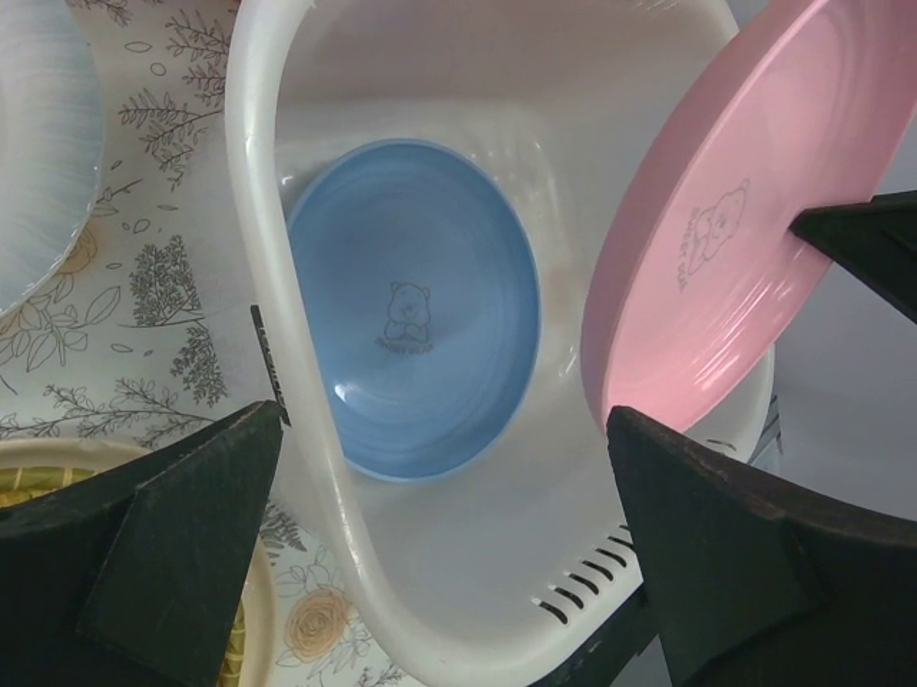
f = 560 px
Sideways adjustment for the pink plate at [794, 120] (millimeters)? 138 mm to the right.
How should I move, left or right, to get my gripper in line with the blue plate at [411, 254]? Left.
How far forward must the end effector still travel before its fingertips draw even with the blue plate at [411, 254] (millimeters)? 184 mm.
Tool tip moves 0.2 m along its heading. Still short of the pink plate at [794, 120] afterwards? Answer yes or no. No.
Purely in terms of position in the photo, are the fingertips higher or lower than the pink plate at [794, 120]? Lower.
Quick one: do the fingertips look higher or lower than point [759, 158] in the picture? Lower.
